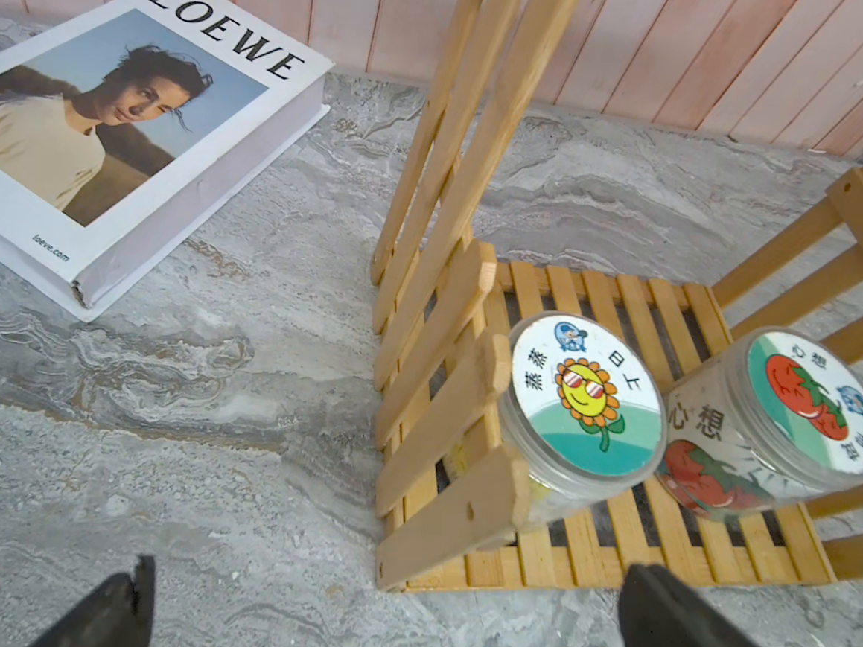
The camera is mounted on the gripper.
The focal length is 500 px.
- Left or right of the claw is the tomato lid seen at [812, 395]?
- Right.
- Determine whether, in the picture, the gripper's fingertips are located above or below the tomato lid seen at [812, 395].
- Below.
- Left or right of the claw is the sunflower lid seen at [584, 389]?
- Right.
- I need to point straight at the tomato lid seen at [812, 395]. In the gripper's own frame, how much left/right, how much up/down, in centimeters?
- Right: 22.0 centimeters / down: 6.9 centimeters.
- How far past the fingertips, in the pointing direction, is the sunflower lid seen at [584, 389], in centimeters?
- Around 12.5 centimeters.
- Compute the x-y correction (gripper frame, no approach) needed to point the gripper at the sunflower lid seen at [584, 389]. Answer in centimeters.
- Right: 9.1 centimeters / down: 4.9 centimeters.
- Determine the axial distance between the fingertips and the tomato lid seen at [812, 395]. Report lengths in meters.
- Around 0.147 meters.
